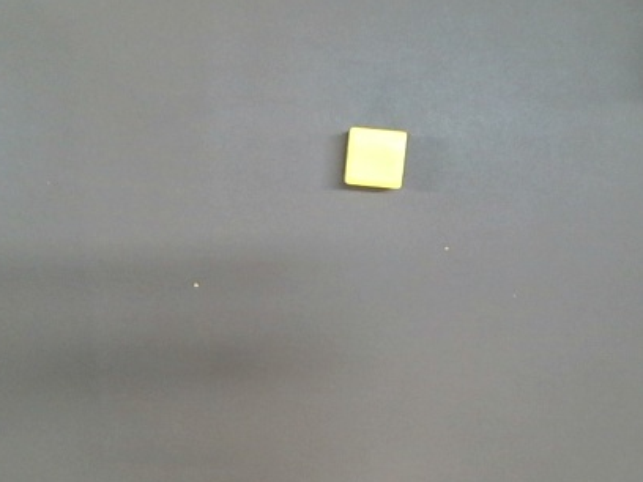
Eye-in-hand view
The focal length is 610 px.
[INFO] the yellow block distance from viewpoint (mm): 551
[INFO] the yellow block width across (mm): 55
